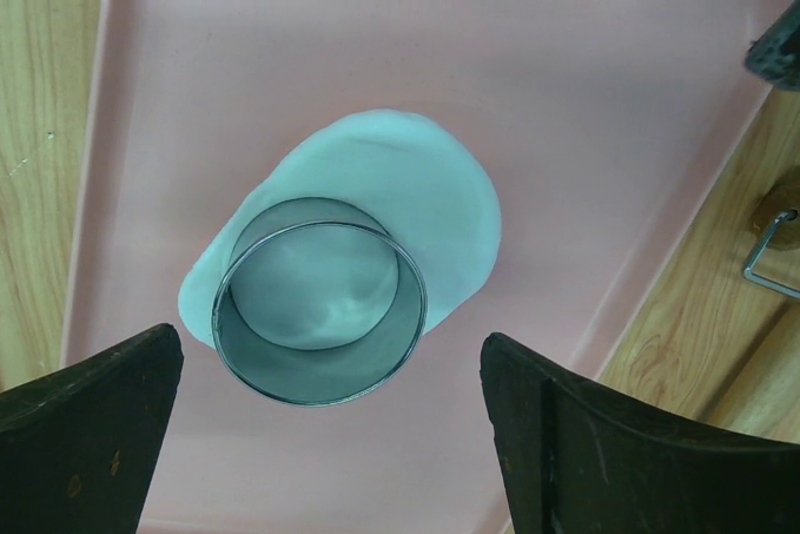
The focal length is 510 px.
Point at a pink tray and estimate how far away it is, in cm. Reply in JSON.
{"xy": [594, 94], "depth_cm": 18.5}
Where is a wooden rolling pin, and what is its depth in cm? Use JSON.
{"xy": [785, 401], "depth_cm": 23.6}
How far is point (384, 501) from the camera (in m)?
0.261
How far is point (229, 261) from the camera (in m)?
0.181
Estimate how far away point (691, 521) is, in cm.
5.9
